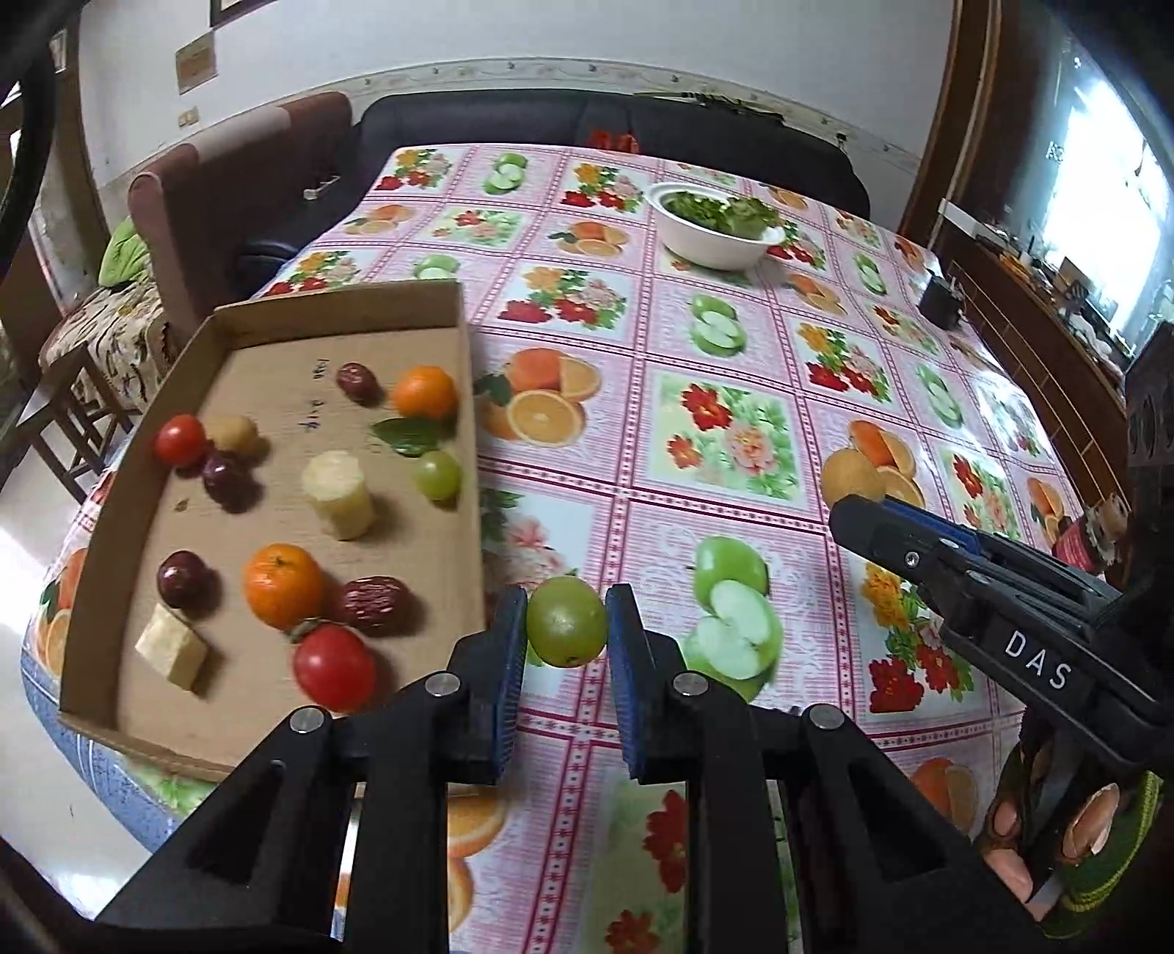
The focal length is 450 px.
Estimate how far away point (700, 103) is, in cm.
113.4
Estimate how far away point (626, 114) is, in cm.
110.3
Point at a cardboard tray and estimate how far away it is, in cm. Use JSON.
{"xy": [463, 413], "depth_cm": 22.0}
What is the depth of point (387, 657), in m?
0.166
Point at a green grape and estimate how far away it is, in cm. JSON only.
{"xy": [566, 621], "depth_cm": 11.3}
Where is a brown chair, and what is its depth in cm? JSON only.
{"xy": [243, 213], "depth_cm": 95.1}
